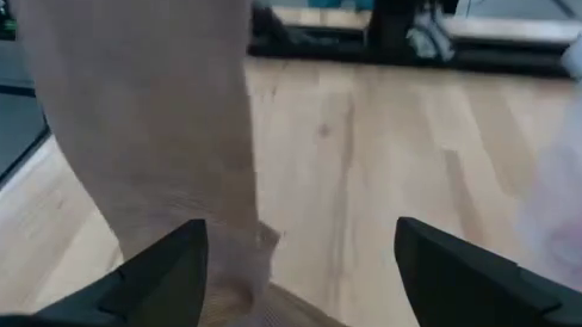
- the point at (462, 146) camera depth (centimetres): 39.6
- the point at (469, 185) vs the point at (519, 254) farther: point at (469, 185)
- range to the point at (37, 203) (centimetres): 32.1
